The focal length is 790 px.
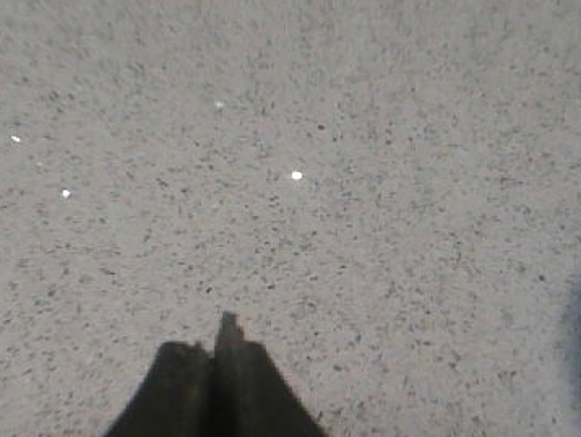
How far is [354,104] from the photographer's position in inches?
15.10

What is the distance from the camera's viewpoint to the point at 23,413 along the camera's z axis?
28.3 centimetres

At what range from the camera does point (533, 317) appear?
32.8 cm

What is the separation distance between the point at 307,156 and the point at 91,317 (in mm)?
122

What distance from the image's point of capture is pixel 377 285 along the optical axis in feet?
1.077

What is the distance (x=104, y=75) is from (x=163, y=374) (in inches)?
11.59

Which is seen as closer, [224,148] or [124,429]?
[124,429]

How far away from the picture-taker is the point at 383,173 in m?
0.362

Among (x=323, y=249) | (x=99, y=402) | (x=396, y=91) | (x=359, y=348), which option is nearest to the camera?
(x=99, y=402)

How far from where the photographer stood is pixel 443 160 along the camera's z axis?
36.9cm

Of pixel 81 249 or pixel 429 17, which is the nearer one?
pixel 81 249

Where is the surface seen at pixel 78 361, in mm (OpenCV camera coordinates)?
(-80, 54, 296)

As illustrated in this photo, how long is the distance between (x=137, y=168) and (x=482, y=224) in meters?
0.152

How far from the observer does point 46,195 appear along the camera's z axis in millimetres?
336

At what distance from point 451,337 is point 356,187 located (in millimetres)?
78

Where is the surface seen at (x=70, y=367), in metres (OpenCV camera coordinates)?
(-0.083, 0.056, 0.294)

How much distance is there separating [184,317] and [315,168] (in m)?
0.095

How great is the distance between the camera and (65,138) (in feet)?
1.162

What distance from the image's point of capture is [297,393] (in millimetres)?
299

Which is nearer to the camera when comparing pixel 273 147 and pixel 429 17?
pixel 273 147

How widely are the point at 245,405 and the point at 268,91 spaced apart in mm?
298

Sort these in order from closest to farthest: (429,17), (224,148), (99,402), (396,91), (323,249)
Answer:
1. (99,402)
2. (323,249)
3. (224,148)
4. (396,91)
5. (429,17)

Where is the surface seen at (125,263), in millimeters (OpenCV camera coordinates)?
(-67, 19, 322)
